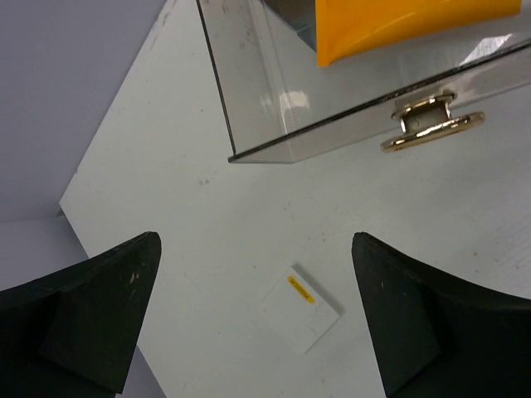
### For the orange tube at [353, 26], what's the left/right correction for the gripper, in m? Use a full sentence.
The side offset from the fingertips to the orange tube at [353, 26] works out to 0.051 metres right.

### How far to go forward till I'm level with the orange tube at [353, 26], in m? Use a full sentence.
Looking down the gripper's axis, the fingertips are behind the orange tube at [353, 26] by 0.096 metres.

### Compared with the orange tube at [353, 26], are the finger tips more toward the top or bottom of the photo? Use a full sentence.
The finger tips are closer to the bottom edge than the orange tube at [353, 26].

